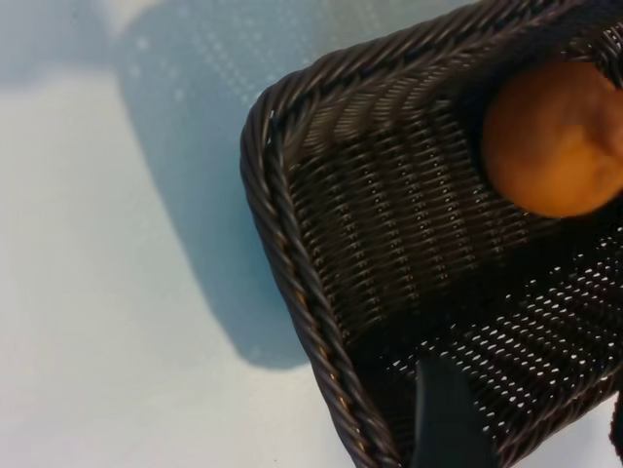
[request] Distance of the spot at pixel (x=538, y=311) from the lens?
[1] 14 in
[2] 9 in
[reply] [1] 14 in
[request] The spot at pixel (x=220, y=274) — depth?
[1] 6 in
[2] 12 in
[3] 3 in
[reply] [2] 12 in
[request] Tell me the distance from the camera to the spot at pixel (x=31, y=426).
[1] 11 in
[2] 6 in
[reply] [1] 11 in
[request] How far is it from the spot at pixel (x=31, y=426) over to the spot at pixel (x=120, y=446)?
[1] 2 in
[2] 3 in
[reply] [1] 2 in
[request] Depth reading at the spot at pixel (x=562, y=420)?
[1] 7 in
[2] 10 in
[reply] [2] 10 in
